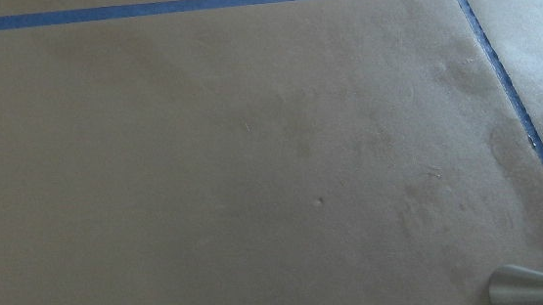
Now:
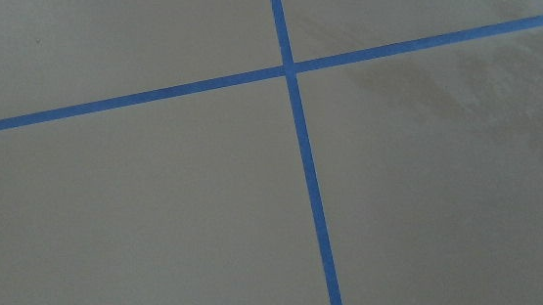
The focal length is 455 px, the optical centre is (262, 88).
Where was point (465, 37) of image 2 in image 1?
[203, 5]
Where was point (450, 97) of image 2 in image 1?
[182, 73]
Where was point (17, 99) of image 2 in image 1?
out of view
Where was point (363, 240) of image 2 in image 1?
[25, 289]
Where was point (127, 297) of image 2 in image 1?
out of view
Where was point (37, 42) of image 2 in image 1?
out of view
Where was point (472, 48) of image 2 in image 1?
[211, 18]
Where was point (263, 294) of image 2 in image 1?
out of view
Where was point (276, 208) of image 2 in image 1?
out of view
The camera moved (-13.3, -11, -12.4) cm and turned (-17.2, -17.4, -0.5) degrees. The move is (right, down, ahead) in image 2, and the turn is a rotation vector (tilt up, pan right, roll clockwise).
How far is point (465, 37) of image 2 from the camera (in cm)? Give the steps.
Match in image 1: (203, 5)
Lens distortion: small
Corrected for the turn = (203, 5) rotated by (17.2, 17.4, 0.5) degrees = (346, -152)
Disparity in y = -152 − 37 = -189 px
Pixels from centre = -152 − 88 = -240 px
Depth = (focal length × move down − pixels from centre × move ahead) / disparity = (455 × (-11) − (-240) × (-12.4)) / (-189) = (-5005 − 2976) / (-189) = -7981 / (-189) = 42.2 cm
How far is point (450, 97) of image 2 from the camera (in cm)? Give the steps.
Match in image 1: (182, 73)
Lens distortion: small
Corrected for the turn = (182, 73) rotated by (17.2, 17.4, 0.5) degrees = (323, -70)
Disparity in y = -70 − 97 = -167 px
Pixels from centre = -70 − 88 = -158 px
Depth = (focal length × move down − pixels from centre × move ahead) / disparity = (455 × (-11) − (-158) × (-12.4)) / (-167) = (-5005 − 1959.2) / (-167) = -6964.2 / (-167) = 41.7 cm
